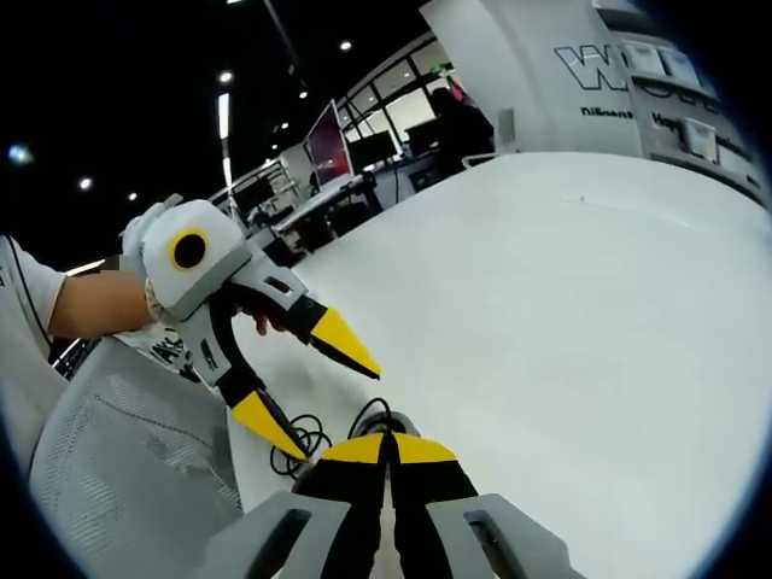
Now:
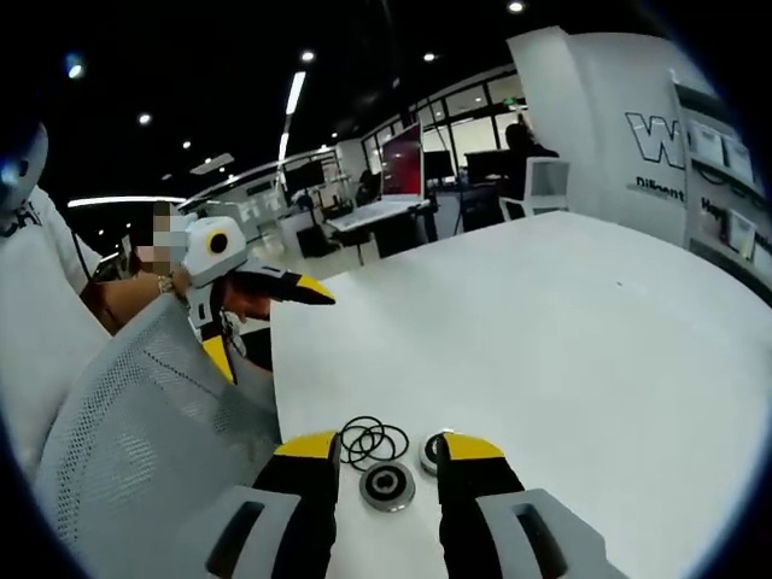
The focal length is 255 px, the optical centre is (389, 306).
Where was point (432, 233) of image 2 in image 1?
[376, 206]
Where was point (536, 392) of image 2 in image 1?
[512, 338]
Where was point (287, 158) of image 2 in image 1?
[235, 182]
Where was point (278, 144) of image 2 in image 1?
[221, 170]
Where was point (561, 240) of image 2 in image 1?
[513, 177]
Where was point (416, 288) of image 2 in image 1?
[361, 263]
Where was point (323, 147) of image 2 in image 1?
[267, 161]
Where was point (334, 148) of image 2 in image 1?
[278, 160]
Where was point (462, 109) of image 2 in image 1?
[393, 88]
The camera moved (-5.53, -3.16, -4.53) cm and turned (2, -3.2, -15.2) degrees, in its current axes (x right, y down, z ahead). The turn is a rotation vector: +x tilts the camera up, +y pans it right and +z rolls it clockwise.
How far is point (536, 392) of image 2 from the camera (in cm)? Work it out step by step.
Match in image 1: (512, 338)
Lens distortion: too large to triangulate
Estimated depth ≈ 21.8 cm
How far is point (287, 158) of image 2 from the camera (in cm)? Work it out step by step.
Match in image 1: (235, 182)
Lens distortion: too large to triangulate
Estimated depth ≈ 410.0 cm
